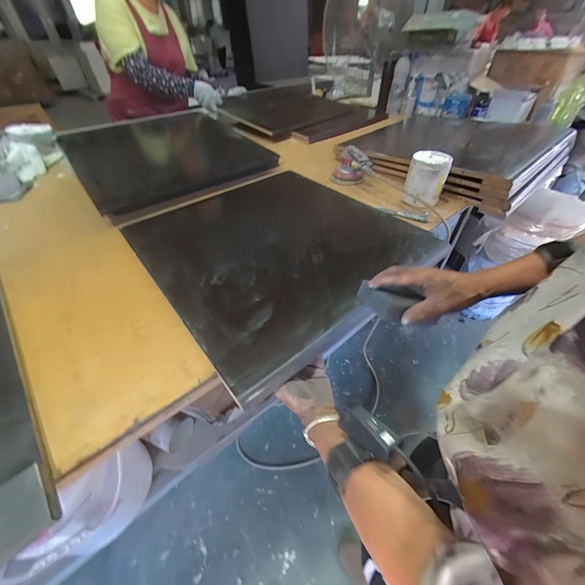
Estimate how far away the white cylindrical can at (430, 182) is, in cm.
73.7
